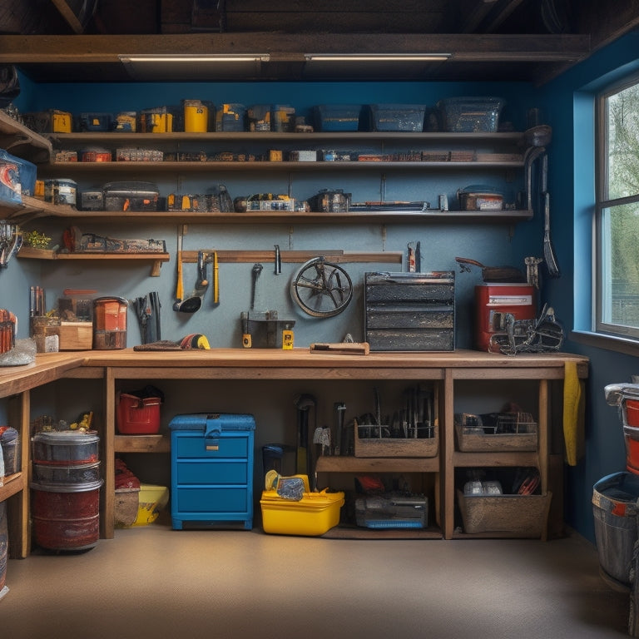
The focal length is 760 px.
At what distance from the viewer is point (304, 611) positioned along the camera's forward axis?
3346mm

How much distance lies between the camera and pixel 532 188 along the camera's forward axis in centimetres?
504

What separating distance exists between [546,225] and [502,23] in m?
1.39

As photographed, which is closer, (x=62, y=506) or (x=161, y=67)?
(x=62, y=506)

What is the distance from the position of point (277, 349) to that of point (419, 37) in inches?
83.3

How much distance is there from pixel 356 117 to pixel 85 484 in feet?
9.16

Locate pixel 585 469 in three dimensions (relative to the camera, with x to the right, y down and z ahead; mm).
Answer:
(1549, 875, 4434)

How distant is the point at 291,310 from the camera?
204 inches

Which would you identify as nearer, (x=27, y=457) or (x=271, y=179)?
(x=27, y=457)

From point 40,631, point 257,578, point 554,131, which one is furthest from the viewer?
point 554,131

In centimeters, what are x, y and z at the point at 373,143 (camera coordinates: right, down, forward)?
(36, -119, 514)

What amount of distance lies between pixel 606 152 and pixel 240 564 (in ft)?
10.1

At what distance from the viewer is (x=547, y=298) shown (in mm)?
4988

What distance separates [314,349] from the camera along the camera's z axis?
15.5ft

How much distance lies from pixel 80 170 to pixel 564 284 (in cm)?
320

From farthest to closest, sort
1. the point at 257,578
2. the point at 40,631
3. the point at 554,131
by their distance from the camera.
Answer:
the point at 554,131 → the point at 257,578 → the point at 40,631

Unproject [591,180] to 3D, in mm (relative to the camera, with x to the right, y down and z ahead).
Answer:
(1613, -825, 4504)

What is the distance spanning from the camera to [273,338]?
5.08 m

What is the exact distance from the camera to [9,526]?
4016 mm

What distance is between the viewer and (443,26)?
16.9 feet

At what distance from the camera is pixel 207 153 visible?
512cm

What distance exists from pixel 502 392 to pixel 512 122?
1818mm

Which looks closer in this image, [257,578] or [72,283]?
[257,578]
